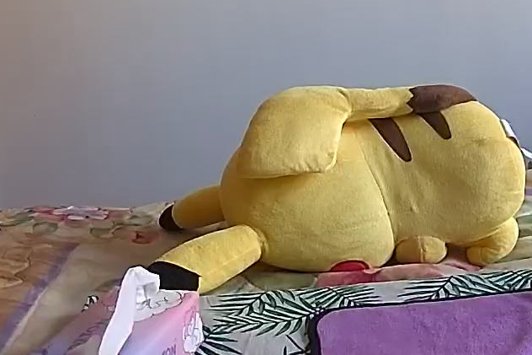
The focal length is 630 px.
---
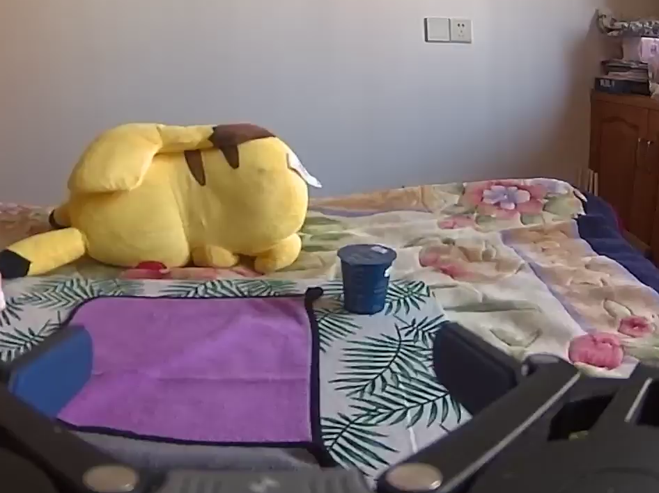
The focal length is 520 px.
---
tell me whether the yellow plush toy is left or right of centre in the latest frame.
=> left
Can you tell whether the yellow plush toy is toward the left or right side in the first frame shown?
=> right
